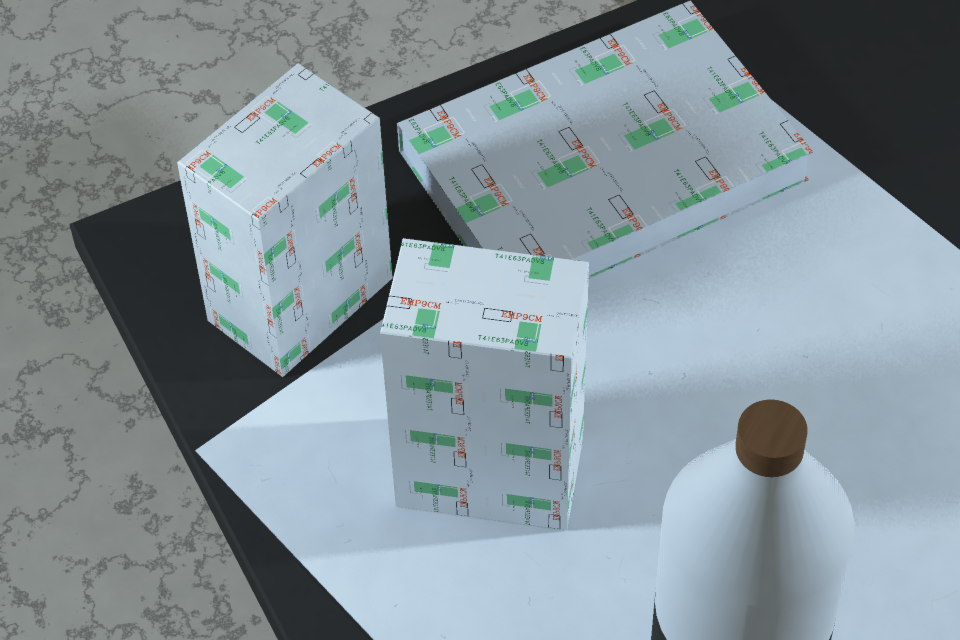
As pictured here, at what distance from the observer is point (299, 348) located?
55.07 inches

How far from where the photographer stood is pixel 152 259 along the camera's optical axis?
145.7 centimetres

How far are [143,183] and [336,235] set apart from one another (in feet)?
4.561

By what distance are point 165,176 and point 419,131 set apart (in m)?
1.282

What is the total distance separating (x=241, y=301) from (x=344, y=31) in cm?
151.1

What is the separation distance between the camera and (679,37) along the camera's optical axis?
1.517m

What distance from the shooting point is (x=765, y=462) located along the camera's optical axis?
1.001m

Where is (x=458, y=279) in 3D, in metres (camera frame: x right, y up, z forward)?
(-0.011, 0.021, 1.224)

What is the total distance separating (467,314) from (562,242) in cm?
22.3

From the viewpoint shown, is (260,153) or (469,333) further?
(260,153)

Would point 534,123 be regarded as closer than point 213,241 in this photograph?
No

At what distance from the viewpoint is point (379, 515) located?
1.344m

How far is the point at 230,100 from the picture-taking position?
9.120 ft

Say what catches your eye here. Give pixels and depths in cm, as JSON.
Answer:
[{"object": "book", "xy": [607, 146], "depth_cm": 146.5}, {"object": "box", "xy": [289, 217], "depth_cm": 130.2}]

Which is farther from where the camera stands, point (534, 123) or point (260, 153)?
point (534, 123)

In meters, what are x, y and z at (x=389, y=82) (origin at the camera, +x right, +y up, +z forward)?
(-0.109, 0.285, 2.792)

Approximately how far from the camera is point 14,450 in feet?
8.191

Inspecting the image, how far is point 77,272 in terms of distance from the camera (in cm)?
263.4
